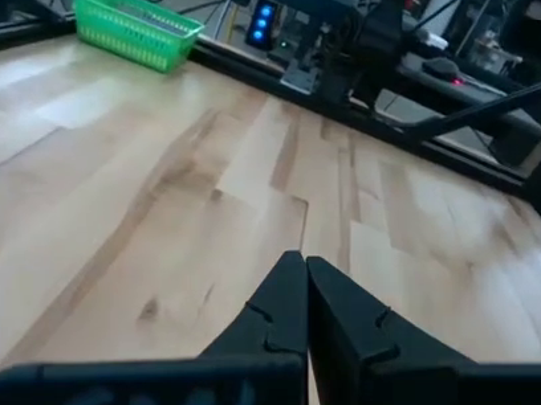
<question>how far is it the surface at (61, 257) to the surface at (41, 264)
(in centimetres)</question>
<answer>1.2 centimetres.</answer>
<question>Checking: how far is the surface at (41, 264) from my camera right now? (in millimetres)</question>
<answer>245 millimetres.</answer>
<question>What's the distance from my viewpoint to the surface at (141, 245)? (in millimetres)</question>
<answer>287 millimetres.</answer>
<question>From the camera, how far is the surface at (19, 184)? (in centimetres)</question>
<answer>29.1 centimetres.</answer>
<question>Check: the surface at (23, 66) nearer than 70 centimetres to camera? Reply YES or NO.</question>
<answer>YES.</answer>
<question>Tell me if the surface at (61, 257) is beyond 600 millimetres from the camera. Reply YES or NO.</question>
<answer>NO.</answer>
